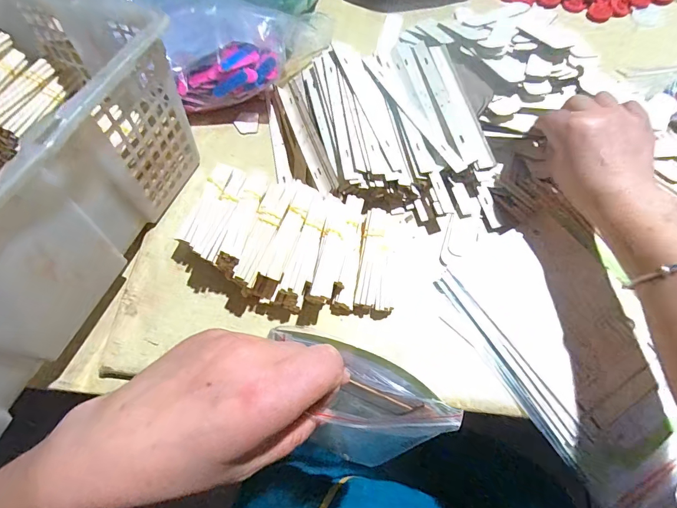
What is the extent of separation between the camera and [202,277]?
15.94 inches

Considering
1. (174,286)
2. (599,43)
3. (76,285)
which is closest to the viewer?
(76,285)

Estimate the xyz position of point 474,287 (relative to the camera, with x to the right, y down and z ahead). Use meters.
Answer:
(0.138, 0.034, 0.384)

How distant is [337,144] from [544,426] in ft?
1.128

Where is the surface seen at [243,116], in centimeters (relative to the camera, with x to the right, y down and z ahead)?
(-12.6, -18.1, 49.9)

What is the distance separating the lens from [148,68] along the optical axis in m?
0.338

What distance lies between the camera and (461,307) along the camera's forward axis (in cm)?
38.1

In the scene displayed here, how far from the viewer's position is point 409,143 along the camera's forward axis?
1.408ft

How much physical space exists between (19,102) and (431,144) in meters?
0.444

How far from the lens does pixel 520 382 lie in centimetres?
34.9

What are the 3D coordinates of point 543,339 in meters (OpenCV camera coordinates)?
(0.194, 0.081, 0.357)

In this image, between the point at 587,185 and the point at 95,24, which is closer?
the point at 587,185

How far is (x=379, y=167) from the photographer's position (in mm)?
407

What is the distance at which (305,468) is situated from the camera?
484 millimetres

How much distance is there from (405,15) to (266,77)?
0.275 metres

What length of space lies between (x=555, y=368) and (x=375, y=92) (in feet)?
1.158

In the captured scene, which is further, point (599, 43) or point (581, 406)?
point (599, 43)

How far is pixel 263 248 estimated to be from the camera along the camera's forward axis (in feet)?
1.192

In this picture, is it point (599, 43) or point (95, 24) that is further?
point (599, 43)

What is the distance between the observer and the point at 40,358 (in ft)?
1.108

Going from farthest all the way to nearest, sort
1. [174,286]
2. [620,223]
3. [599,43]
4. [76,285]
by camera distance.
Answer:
1. [599,43]
2. [174,286]
3. [76,285]
4. [620,223]

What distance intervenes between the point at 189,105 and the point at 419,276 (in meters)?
0.351

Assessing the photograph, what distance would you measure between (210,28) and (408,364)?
1.454ft
